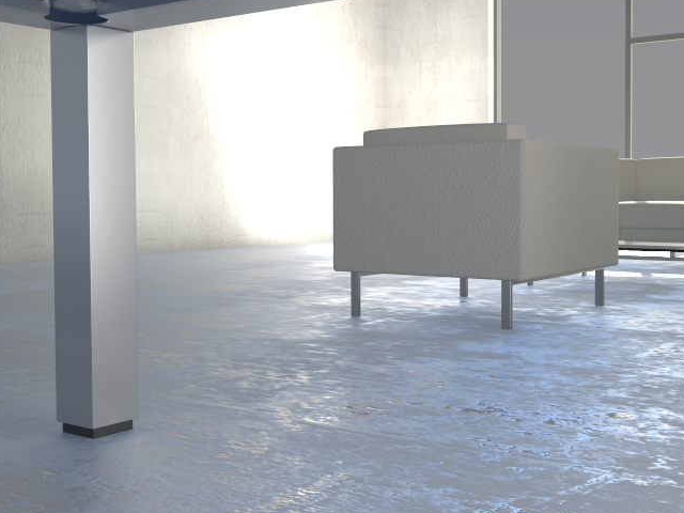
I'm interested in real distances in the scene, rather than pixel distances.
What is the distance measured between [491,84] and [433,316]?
5.87 m

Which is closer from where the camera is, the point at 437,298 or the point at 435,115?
the point at 437,298

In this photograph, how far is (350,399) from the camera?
197cm

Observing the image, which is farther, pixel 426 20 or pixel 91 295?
pixel 426 20

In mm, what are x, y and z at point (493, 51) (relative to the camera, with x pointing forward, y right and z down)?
(8777, 1416, -1915)

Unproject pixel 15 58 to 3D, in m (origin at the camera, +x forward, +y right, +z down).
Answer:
(6.17, -2.11, -1.28)

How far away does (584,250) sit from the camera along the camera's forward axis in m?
3.27

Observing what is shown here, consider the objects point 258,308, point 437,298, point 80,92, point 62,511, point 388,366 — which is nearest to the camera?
point 62,511

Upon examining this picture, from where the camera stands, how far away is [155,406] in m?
1.93

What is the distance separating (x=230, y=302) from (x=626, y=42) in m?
5.57

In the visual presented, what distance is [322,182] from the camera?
873 centimetres

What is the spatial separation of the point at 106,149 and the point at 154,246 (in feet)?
18.3

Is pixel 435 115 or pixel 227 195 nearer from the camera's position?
pixel 227 195

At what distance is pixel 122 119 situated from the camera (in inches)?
66.4

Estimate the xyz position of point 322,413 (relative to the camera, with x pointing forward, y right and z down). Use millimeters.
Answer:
(1853, -38, 304)

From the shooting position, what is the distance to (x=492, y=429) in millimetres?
1711

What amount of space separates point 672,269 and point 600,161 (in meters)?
2.11

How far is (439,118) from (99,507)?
8026 mm

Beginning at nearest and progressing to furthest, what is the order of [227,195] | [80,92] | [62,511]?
[62,511], [80,92], [227,195]

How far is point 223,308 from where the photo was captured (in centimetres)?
359

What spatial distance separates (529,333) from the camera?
2865mm

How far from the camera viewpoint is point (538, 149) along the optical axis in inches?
117

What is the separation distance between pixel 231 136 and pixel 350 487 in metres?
6.59
